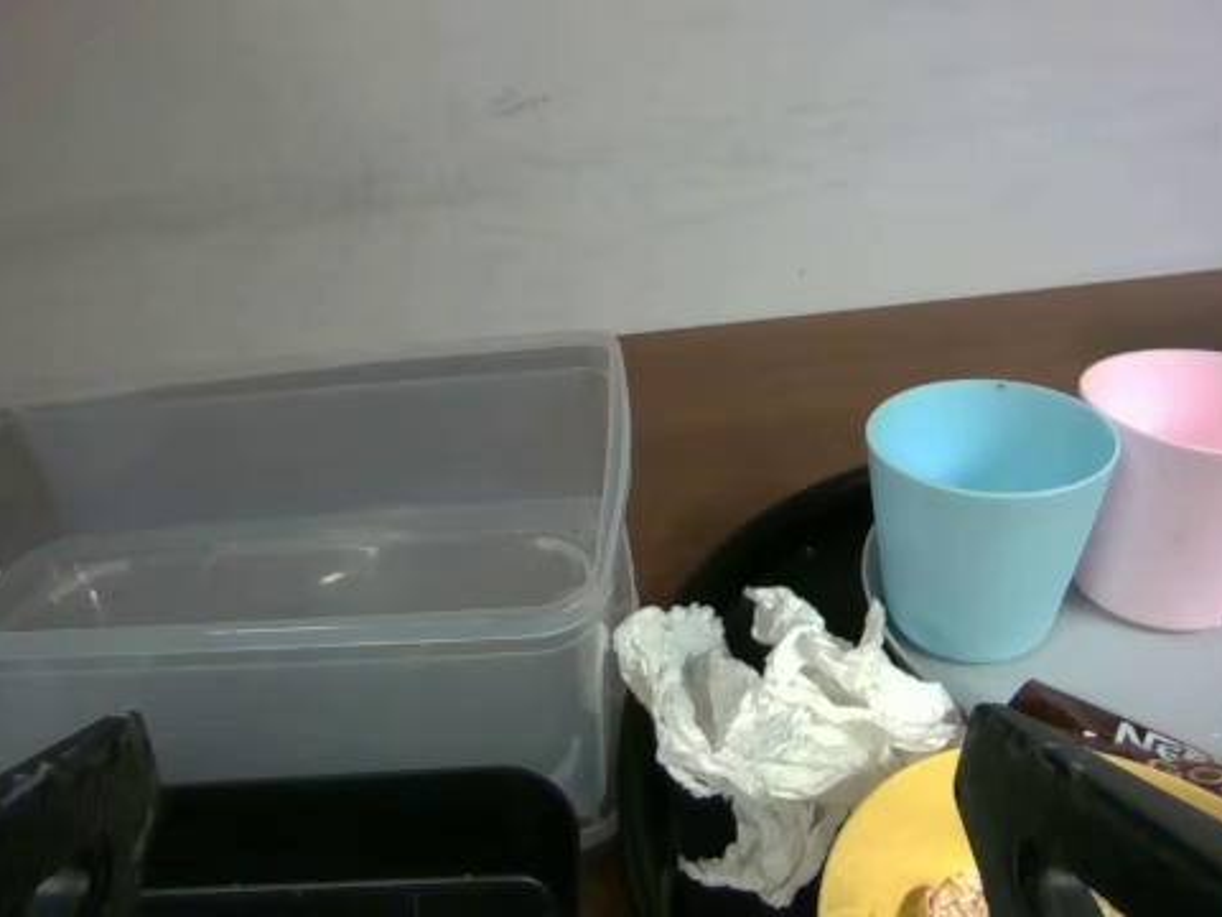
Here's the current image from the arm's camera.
**In 'from the camera, the blue cup is on the ___ of the white tissue', which option is incorrect, right or left?**
Left.

**Does a push to the left in the image carry the white tissue toward or away from the blue cup?**
Away from.

